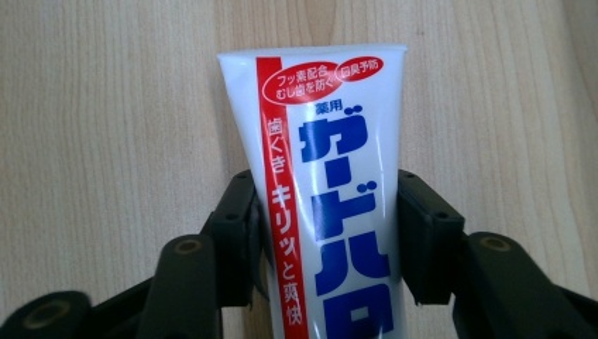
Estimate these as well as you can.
<question>Give the 3D distance separating the spot at pixel (210, 119) and the tube at (332, 184).
A: 12 cm B: 6 cm C: 4 cm D: 8 cm</question>
<answer>B</answer>
<question>Distance of the tube at (332, 184) from the lens?
A: 13 cm B: 42 cm C: 24 cm D: 8 cm</question>
<answer>D</answer>
<question>distance the spot at pixel (553, 198) and the spot at pixel (594, 226)
Roughly is fine.</question>
<answer>2 cm</answer>
<question>Tell me how far into the scene the spot at pixel (27, 229) sits, measured from the camera.
A: 7 cm B: 11 cm</question>
<answer>B</answer>
<question>Estimate, in the real 3D scene, the distance from the spot at pixel (419, 92) to the spot at pixel (179, 75).
A: 6 cm B: 4 cm C: 9 cm D: 2 cm</question>
<answer>C</answer>
<question>What's the distance to the spot at pixel (179, 75) from the camera position?
A: 26 cm B: 11 cm C: 17 cm D: 7 cm</question>
<answer>B</answer>
<question>Any idea how far the spot at pixel (27, 229) is from the spot at pixel (309, 61)?
A: 24 cm B: 11 cm</question>
<answer>B</answer>
